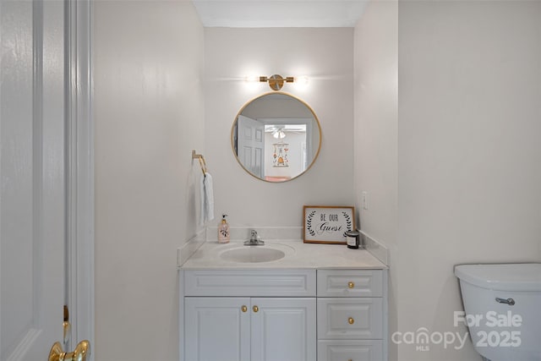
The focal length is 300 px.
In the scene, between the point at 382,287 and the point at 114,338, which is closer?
the point at 114,338

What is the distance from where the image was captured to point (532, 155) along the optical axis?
1.47 meters

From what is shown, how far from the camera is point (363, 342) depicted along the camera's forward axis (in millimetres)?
1600

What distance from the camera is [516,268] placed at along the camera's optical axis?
1.42 meters

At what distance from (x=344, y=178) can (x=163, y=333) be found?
155 centimetres

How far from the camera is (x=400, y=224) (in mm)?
1451

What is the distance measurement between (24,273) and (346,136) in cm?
206

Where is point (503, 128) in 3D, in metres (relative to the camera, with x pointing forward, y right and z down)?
(1.47, 1.14, -0.26)

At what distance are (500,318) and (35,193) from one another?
5.62 ft

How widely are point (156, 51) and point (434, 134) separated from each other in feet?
4.42

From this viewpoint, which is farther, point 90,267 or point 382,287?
point 382,287

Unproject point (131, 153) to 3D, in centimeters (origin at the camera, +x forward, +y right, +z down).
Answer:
(108, -50, -10)

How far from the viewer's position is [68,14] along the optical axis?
2.26 feet

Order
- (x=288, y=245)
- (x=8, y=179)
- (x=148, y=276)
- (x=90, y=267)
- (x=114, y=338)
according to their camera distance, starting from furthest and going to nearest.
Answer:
(x=288, y=245) > (x=148, y=276) > (x=114, y=338) > (x=90, y=267) > (x=8, y=179)

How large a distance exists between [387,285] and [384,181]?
554mm

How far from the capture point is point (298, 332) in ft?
5.29

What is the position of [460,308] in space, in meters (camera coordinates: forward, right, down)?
(1.46, 0.93, 0.62)

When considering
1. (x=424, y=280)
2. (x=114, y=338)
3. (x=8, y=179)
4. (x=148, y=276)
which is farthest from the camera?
(x=424, y=280)

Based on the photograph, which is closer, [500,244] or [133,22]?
[133,22]

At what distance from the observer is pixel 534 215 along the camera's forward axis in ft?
4.82

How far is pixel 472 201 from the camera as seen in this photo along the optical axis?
57.5 inches

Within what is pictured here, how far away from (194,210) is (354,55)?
63.1 inches

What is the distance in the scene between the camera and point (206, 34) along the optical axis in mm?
2217
